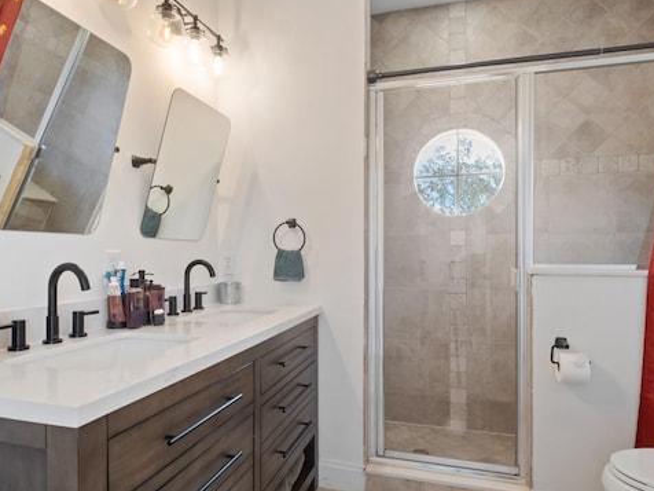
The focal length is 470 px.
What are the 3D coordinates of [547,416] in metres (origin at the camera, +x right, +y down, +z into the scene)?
(0.94, 0.73, 2.07)

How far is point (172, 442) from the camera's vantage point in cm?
106

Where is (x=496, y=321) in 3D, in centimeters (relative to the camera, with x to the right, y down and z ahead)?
(88, 40, 250)

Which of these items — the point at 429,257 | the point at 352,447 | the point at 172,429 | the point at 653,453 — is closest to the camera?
the point at 172,429

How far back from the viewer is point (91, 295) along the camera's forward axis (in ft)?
5.28

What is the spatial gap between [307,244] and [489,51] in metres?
1.76

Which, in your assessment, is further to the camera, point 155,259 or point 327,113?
point 327,113

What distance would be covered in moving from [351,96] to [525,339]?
140 centimetres

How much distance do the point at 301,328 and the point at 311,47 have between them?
4.62 feet

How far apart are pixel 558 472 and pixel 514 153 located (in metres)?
1.44

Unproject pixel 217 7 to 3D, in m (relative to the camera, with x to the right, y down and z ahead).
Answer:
(-0.60, -1.29, 2.54)

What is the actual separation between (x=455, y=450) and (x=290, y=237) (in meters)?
1.39

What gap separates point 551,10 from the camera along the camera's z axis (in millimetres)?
2943

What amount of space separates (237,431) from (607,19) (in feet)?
10.0

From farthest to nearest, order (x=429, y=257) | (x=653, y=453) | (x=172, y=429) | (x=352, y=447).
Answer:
(x=429, y=257) → (x=352, y=447) → (x=653, y=453) → (x=172, y=429)

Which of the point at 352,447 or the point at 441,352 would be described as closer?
the point at 352,447

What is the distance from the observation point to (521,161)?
88.7 inches

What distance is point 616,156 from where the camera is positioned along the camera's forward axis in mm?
2543

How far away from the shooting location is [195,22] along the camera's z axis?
2103 millimetres

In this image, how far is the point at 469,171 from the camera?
8.65ft

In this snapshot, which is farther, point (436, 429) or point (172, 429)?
point (436, 429)

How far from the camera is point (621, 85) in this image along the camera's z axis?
7.48ft

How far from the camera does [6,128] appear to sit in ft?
4.17
